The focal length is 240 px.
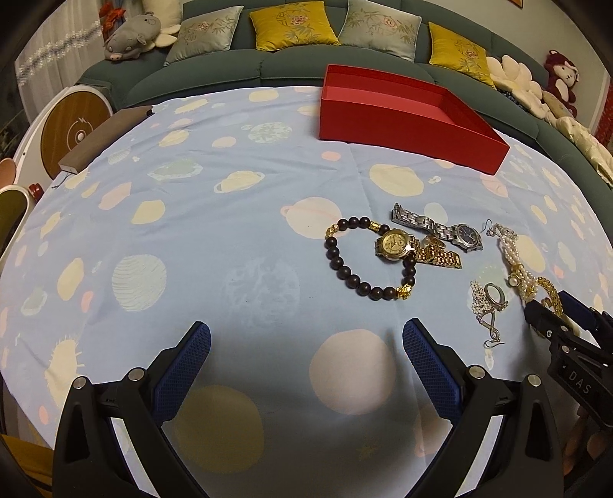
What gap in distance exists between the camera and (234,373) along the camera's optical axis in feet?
0.366

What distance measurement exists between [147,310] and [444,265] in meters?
0.207

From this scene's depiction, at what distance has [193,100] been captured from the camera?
34.5 cm

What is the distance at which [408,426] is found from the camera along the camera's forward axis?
95 millimetres

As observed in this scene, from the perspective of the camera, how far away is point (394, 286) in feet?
0.468

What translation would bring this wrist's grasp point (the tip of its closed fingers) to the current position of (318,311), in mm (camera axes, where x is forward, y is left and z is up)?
(3, -6, 4)

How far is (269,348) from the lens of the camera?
121 millimetres

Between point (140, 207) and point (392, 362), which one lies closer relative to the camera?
point (392, 362)

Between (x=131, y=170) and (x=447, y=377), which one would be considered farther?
(x=131, y=170)

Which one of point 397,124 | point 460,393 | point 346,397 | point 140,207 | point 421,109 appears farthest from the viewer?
point 421,109

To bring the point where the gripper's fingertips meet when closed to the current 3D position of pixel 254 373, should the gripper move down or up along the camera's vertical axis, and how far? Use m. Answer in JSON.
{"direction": "down", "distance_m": 0.026}

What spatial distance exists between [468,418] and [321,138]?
0.861 feet

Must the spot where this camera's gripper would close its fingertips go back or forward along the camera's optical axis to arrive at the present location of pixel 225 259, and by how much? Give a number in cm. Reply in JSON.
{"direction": "forward", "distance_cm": 2.1}

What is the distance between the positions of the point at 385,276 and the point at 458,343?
66 millimetres

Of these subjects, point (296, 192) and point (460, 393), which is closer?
point (460, 393)

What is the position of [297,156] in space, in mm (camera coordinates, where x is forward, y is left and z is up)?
(219, 11, 99)

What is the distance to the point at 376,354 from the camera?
11.9cm

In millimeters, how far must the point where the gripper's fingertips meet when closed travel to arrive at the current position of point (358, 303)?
31

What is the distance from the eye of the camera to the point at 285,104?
0.996 ft

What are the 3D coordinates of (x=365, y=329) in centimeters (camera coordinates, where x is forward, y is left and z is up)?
(12.7, -3.2, -4.0)

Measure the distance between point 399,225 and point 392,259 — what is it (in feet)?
0.130

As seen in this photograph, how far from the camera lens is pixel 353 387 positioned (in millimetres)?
109

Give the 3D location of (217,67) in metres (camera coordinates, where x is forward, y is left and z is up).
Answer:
(0.681, 0.368, 0.769)

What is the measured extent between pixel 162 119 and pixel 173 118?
0.029 meters

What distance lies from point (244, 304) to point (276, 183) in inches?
4.32

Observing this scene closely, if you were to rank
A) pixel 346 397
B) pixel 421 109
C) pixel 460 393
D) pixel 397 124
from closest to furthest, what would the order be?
pixel 460 393
pixel 346 397
pixel 397 124
pixel 421 109

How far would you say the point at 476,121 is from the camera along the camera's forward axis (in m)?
0.248
